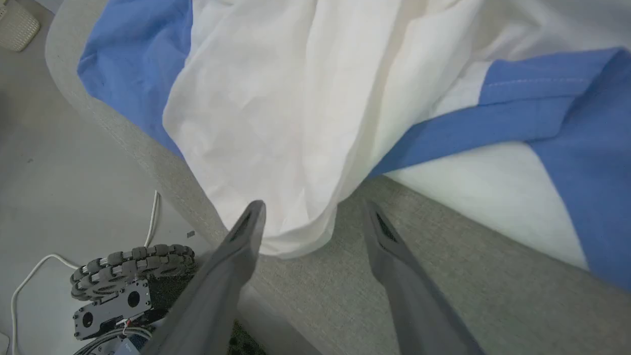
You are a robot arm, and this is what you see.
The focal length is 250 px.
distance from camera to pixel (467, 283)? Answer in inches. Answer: Around 5 inches
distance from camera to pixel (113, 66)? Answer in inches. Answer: Around 9 inches
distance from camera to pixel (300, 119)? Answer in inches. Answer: Around 6 inches
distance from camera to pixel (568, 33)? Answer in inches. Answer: Around 5 inches
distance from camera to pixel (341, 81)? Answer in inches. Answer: Around 5 inches
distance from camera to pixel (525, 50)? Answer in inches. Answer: Around 5 inches
